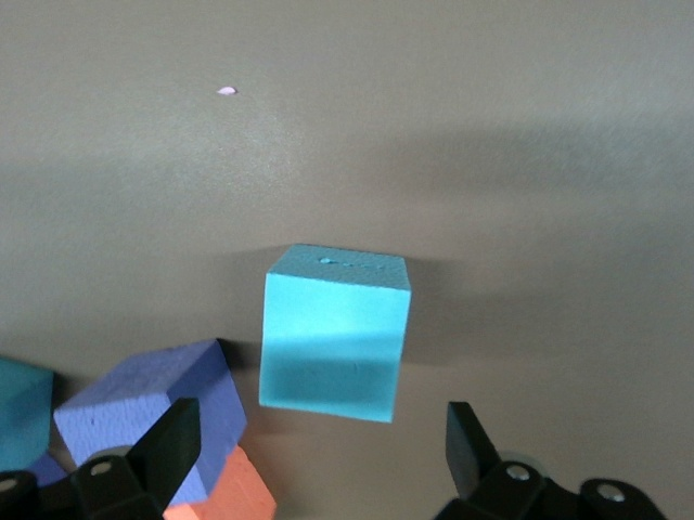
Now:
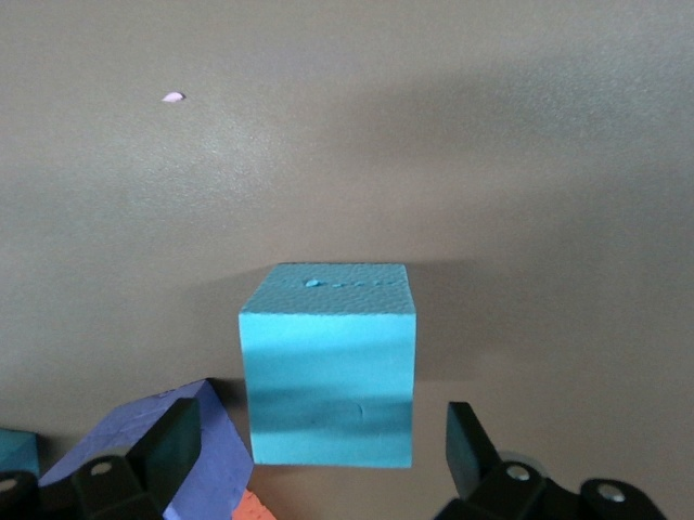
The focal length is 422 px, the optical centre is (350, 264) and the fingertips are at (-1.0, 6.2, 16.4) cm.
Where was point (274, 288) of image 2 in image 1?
[294, 260]
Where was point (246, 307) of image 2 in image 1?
[272, 269]
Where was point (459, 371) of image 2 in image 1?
[438, 356]
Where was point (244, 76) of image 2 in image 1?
[290, 81]
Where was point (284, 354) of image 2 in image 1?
[299, 312]
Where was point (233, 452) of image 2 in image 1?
[232, 406]
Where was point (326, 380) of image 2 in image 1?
[330, 338]
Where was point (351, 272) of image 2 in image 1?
[358, 257]
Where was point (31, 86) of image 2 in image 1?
[107, 65]
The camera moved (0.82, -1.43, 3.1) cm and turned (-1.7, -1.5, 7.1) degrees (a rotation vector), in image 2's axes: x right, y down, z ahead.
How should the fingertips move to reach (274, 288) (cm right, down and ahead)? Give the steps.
Same point in image 1: (294, 260)
Lens distortion: small
Corrected for the turn = (294, 260) rotated by (1.7, 1.5, -7.1) degrees = (304, 254)
Parallax in y = 254 - 288 = -34 px
Pixels from centre = 254 - 264 = -10 px
Depth = (focal length * move down - pixels from centre * move ahead) / parallax = (422 * (-1.43) - (-10) * 3.1) / (-34) = (-603.46 - (-31)) / (-34) = -572.46 / (-34) = 16.8 cm
Right of the camera = (x - centre x) * depth / focal length = (274 - 350) * 16.8 / 422 = -3.0 cm
Down from the camera = (y - centre y) * depth / focal length = (288 - 264) * 16.8 / 422 = 1.0 cm
From the fingertips = (right, down, depth) - fingertips = (-3.0, 1.0, 16.8) - (-1.0, 6.2, 16.4) = (-2.0, -5.2, 0.4) cm
Is that point where the fingertips would close? no
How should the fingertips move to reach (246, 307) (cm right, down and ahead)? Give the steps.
Same point in image 1: (272, 269)
Lens distortion: small
Corrected for the turn = (272, 269) rotated by (1.7, 1.5, -7.1) degrees = (284, 265)
Parallax in y = 265 - 307 = -42 px
Pixels from centre = 265 - 264 = 1 px
Depth = (focal length * move down - pixels from centre * move ahead) / parallax = (422 * (-1.43) - 1 * 3.1) / (-42) = (-603.46 - 3.1) / (-42) = -606.56 / (-42) = 14.4 cm
Right of the camera = (x - centre x) * depth / focal length = (246 - 350) * 14.4 / 422 = -3.5 cm
Down from the camera = (y - centre y) * depth / focal length = (307 - 264) * 14.4 / 422 = 1.5 cm
From the fingertips = (right, down, depth) - fingertips = (-3.5, 1.5, 14.4) - (-1.0, 6.2, 16.4) = (-2.5, -4.7, -2.0) cm
Is that point where the fingertips would close? no
